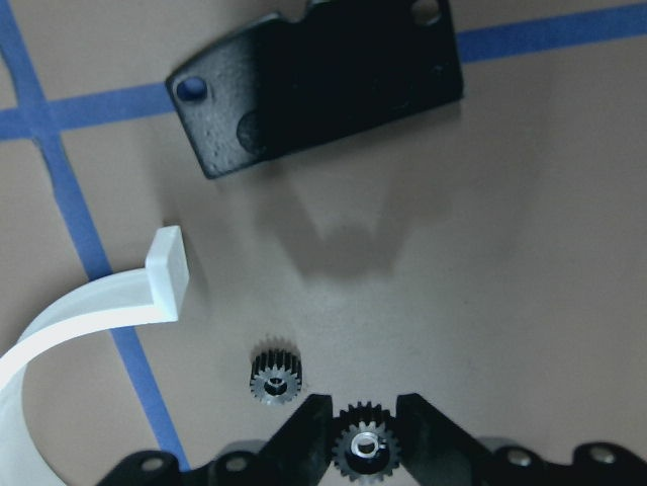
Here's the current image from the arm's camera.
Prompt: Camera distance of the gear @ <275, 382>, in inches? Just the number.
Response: 7.7

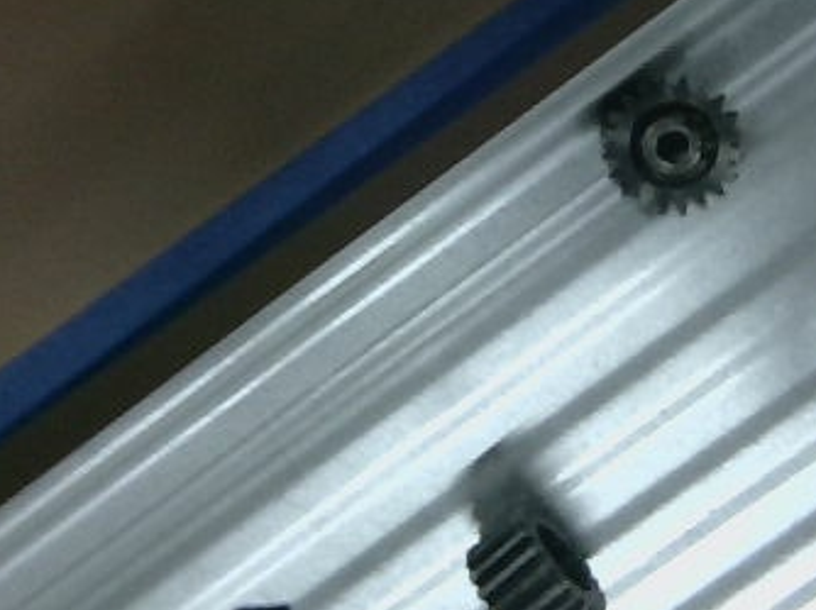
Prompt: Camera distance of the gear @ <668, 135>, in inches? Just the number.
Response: 6.8

